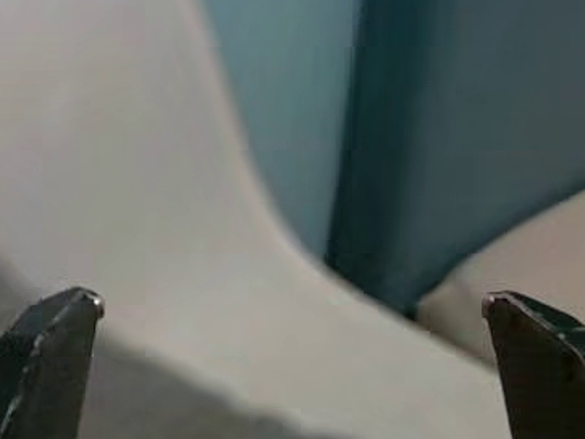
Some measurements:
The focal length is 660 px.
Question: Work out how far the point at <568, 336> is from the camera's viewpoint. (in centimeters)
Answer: about 9.1 cm

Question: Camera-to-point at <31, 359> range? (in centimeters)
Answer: about 7.9 cm

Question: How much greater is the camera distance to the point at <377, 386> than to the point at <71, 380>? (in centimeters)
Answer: about 30.8 cm

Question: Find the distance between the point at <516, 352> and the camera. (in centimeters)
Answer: about 10.4 cm

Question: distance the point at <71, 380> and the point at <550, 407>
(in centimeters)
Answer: about 6.8 cm

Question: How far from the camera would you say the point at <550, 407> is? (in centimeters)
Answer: about 9.2 cm

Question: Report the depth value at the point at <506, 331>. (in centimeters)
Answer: about 10.8 cm

